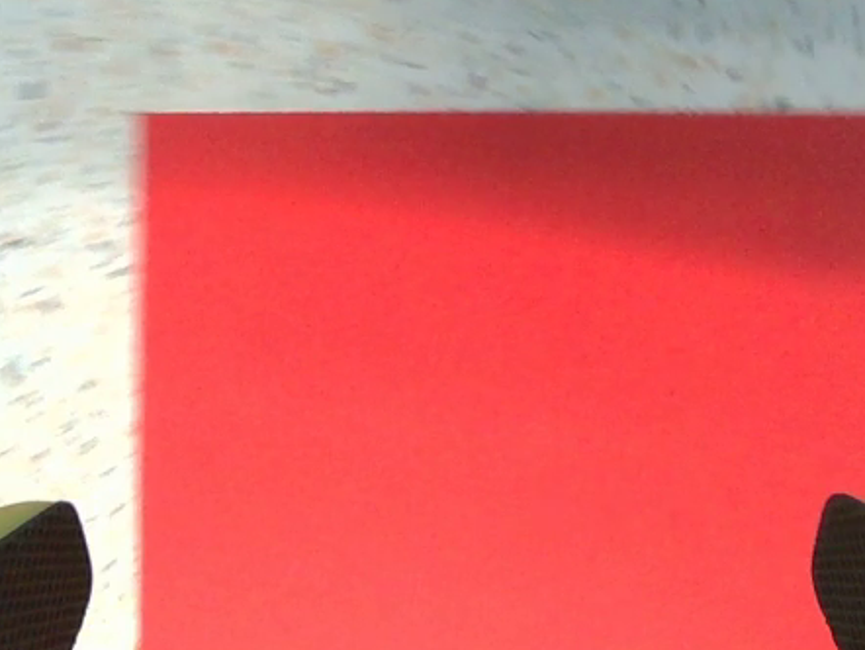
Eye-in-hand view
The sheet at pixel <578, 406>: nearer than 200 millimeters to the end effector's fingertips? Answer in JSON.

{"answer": true}

